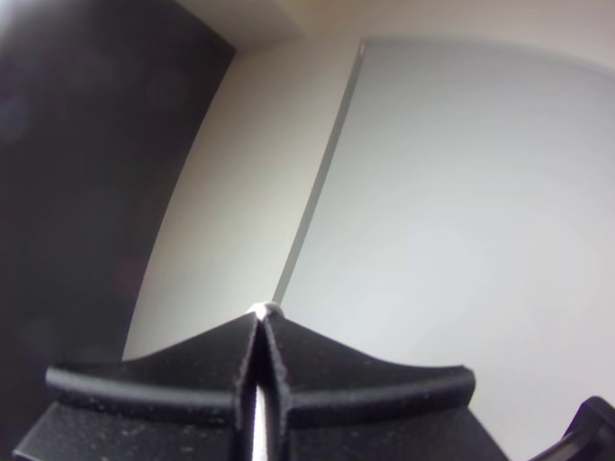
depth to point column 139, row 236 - 0.92 meters
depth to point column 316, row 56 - 0.87 meters
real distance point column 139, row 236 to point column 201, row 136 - 0.42 meters
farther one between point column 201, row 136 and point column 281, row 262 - point column 201, row 136
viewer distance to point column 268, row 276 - 0.72 meters
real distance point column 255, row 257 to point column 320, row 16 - 0.87 meters
